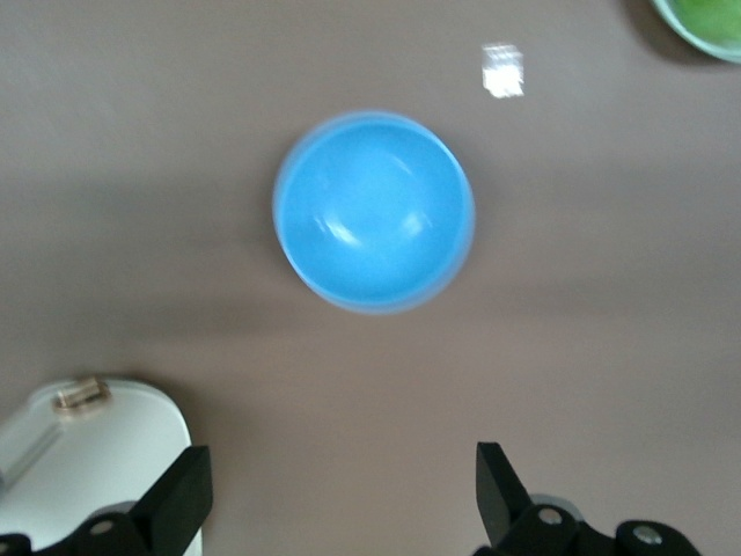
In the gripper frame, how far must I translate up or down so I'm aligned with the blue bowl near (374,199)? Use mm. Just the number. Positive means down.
-110
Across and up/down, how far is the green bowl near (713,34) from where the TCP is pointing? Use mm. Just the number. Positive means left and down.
-251, -224
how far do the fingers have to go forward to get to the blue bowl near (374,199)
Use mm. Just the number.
193
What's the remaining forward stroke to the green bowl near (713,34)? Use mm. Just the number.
173
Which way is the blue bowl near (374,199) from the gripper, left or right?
right
